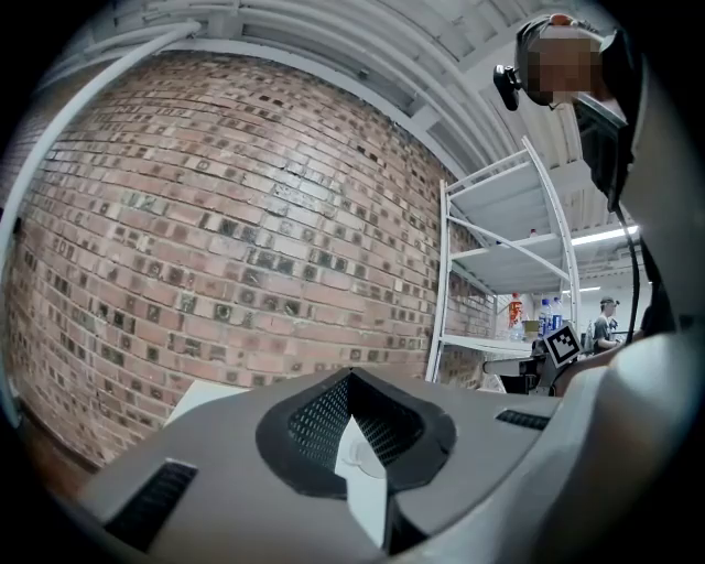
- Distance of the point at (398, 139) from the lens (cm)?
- That's 87.7 cm.
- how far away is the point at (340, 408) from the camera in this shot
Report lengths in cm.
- That's 8.6 cm.
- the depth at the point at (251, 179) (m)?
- Depth: 0.467 m.
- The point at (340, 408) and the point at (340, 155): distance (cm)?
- Around 85.5 cm, point to point.
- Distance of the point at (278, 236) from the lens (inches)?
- The depth is 19.7 in.
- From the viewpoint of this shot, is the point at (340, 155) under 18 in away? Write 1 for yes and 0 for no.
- 0
